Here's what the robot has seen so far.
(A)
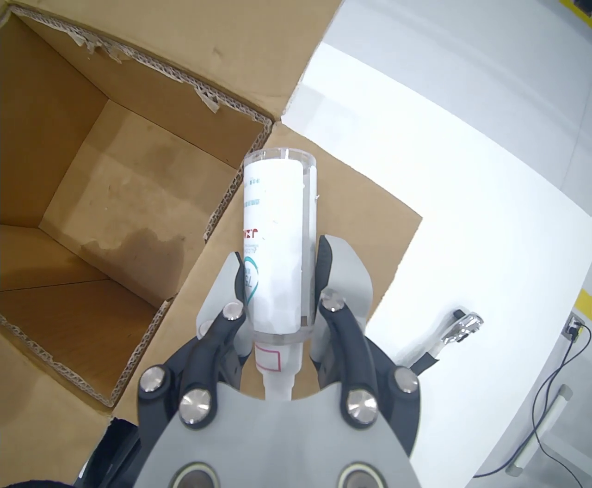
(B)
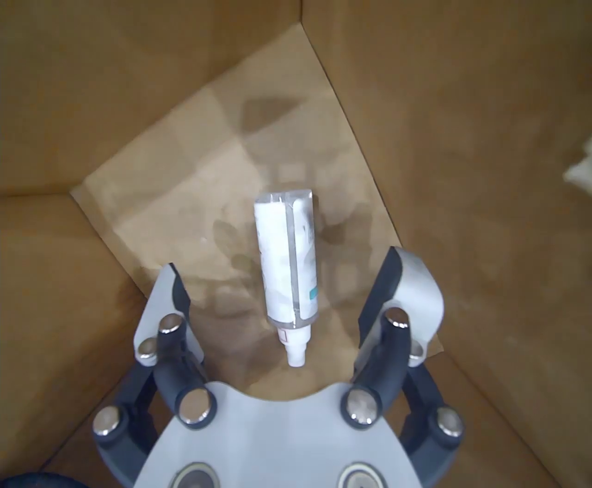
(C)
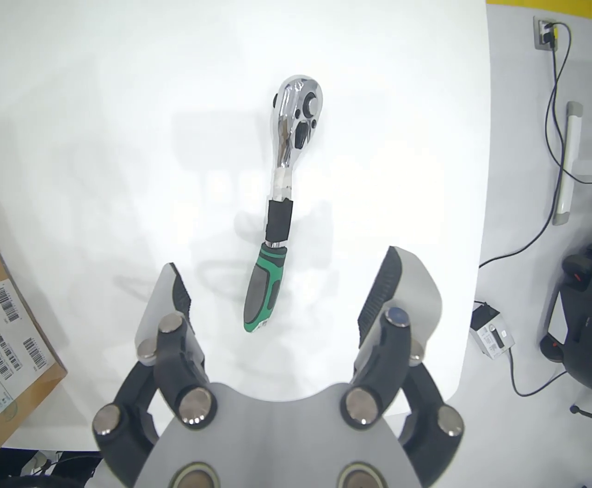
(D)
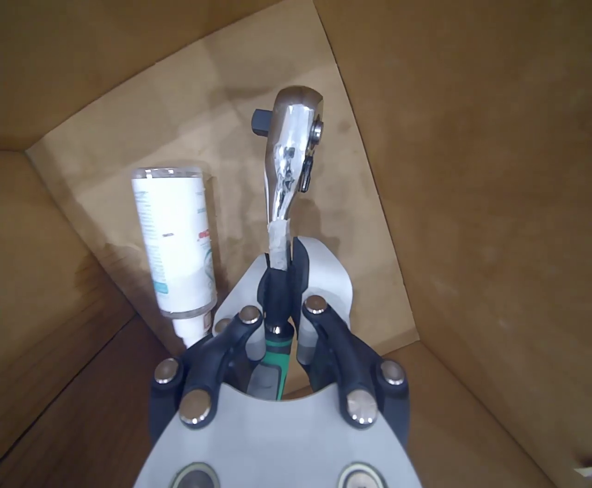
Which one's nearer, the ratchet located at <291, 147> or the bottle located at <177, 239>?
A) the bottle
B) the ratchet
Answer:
B
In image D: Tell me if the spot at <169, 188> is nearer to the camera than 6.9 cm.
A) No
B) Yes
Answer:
A
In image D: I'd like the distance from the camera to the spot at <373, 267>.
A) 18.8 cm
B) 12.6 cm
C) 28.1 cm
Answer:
A
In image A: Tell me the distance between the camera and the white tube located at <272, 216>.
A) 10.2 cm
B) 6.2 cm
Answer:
A
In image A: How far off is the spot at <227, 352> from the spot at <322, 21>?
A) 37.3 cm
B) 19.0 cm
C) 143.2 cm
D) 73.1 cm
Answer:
B
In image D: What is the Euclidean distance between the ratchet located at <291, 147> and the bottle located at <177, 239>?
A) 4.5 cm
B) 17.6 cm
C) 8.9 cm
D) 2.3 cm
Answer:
C
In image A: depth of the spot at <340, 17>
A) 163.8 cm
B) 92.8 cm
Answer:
B
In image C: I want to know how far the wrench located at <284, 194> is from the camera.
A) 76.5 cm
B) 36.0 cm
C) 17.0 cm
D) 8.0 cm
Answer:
C
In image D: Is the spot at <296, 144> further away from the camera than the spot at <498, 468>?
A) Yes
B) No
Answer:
B
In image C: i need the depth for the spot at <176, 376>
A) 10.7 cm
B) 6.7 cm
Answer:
B
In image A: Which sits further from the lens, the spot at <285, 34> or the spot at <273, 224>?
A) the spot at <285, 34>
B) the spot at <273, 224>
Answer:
A
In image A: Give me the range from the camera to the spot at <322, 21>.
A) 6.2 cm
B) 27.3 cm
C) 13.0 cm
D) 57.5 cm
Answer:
C
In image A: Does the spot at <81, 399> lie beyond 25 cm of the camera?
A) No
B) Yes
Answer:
A
